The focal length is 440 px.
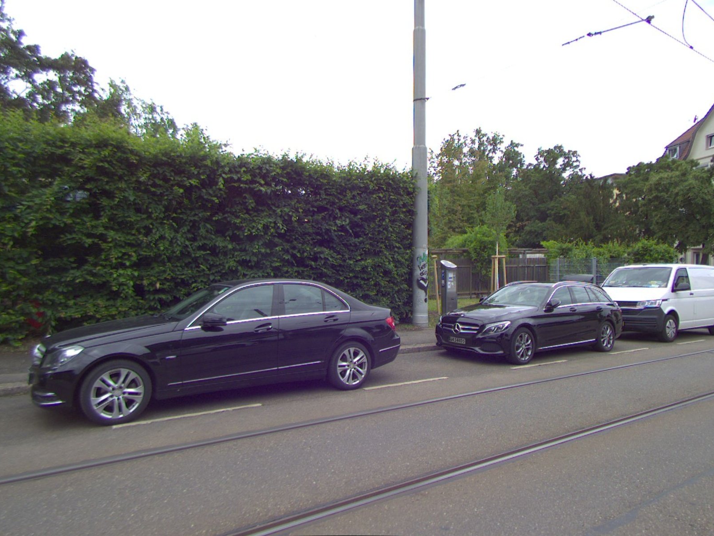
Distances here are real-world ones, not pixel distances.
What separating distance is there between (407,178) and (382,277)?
2.50 meters

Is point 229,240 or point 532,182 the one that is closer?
point 229,240

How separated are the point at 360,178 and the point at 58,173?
6.23 m

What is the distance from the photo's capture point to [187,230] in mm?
8624

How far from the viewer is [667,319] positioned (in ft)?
36.2

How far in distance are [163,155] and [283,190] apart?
9.73 ft

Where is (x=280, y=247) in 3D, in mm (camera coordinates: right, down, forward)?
(-1640, -422, 9464)

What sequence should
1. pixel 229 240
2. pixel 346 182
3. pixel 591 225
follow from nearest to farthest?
pixel 229 240, pixel 346 182, pixel 591 225

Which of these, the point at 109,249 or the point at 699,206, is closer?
the point at 109,249

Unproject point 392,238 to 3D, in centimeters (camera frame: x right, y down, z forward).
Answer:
(90, -71, 1118)

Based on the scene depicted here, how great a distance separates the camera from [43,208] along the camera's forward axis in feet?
23.8

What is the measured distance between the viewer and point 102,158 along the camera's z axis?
7.47 metres

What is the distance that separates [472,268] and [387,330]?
15910 millimetres

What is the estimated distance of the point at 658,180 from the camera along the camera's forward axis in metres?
24.9

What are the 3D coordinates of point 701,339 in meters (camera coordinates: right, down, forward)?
(8.00, 1.60, 10.29)

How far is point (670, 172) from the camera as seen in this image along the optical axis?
24.8 meters

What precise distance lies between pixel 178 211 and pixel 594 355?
852 cm

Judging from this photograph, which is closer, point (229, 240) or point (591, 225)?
point (229, 240)

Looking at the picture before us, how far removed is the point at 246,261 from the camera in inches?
394

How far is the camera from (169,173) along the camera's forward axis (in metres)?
8.18

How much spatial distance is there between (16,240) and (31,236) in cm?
24

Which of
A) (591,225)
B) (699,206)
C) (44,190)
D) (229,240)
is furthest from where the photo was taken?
(591,225)

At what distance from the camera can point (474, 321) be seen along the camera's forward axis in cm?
788
